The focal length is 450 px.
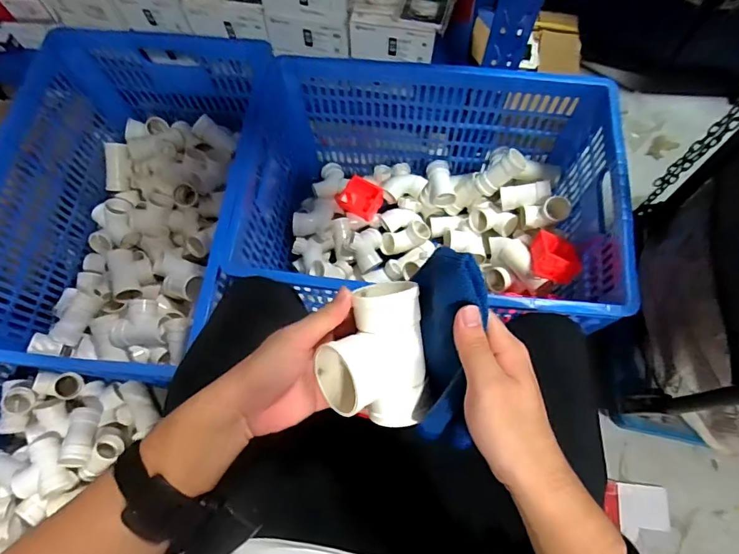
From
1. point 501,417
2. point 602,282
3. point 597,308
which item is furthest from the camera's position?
point 602,282

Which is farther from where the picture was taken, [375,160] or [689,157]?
[375,160]

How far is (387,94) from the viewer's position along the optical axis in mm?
898

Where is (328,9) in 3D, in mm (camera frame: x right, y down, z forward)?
(-81, -526, 876)

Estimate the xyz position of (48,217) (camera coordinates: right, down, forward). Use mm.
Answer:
(-663, -123, 921)

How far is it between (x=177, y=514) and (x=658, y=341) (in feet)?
2.77

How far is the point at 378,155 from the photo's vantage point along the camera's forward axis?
1111 millimetres

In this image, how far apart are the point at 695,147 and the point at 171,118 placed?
1089 mm

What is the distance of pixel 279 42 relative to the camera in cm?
94.1

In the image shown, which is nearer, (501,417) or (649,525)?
(501,417)

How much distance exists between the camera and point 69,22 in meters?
1.02

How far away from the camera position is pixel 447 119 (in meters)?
0.95

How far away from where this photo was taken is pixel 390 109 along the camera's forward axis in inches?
36.60

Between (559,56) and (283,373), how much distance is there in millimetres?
1161

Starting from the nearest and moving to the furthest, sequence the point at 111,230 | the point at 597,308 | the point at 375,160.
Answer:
the point at 597,308 → the point at 111,230 → the point at 375,160

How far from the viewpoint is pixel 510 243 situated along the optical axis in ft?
3.06

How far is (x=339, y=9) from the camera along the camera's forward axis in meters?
0.87

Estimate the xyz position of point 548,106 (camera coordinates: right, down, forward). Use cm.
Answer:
(34.5, -33.1, 86.3)

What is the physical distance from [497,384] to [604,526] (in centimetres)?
10.4

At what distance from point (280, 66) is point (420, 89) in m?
0.27

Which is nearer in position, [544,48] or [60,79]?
[60,79]

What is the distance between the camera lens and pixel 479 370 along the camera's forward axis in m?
0.29

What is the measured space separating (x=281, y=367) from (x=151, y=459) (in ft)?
0.35
